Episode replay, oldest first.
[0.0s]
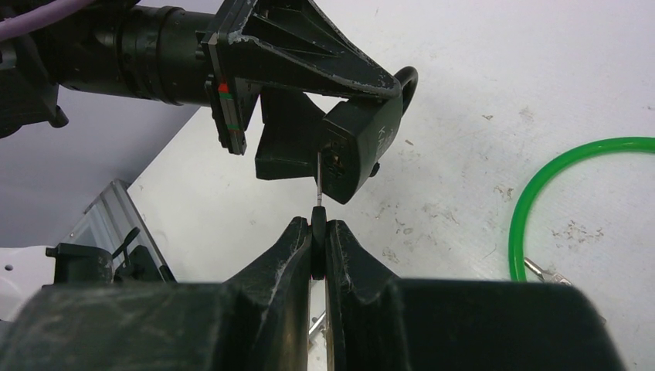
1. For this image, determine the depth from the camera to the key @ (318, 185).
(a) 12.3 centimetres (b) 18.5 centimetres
b
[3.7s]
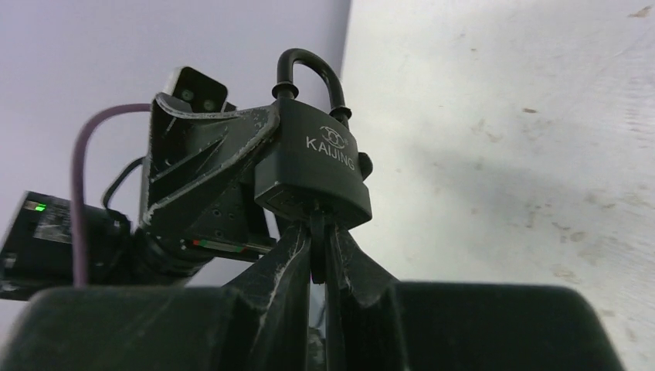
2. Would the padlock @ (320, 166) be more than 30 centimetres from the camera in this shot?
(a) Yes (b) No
b
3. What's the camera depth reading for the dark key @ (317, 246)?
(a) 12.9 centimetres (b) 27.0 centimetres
a
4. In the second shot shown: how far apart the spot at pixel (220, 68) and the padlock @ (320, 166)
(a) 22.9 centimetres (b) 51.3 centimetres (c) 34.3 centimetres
b
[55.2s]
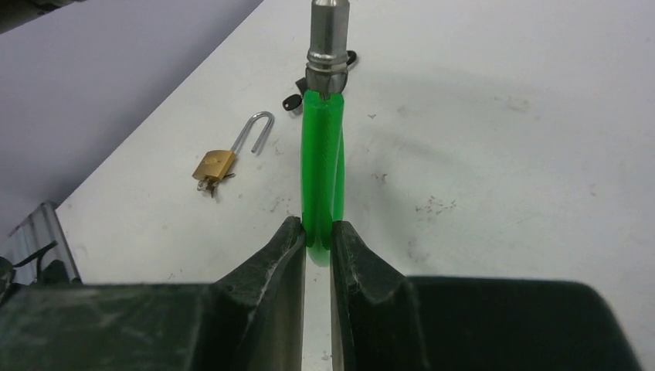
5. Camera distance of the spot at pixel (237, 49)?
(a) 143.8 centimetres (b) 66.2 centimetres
b
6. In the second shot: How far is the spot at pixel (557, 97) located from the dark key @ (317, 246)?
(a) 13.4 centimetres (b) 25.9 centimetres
b
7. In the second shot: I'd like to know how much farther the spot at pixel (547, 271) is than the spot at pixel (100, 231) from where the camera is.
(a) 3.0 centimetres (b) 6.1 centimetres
b
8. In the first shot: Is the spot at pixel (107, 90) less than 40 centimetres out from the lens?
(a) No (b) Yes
b
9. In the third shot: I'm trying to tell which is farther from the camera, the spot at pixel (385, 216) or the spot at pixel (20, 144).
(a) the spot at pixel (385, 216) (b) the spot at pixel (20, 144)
b
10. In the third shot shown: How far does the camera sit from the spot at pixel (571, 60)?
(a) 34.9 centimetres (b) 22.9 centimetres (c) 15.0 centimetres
a
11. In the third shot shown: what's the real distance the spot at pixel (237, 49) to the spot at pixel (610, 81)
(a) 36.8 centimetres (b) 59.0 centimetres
b
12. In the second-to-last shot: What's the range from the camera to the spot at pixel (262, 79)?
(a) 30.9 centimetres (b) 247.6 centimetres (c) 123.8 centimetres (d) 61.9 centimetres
d
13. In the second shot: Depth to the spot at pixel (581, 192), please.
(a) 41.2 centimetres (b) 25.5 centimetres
b
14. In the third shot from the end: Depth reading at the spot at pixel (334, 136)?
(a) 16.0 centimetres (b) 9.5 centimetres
a
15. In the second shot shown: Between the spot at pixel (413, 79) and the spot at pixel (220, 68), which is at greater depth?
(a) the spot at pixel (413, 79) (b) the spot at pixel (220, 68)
b
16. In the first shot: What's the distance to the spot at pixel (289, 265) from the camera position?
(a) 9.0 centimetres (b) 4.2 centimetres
a
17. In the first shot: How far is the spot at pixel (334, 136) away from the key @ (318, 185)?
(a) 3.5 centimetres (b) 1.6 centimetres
a
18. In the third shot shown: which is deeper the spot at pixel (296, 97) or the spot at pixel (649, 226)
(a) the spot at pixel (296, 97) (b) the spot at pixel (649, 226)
a
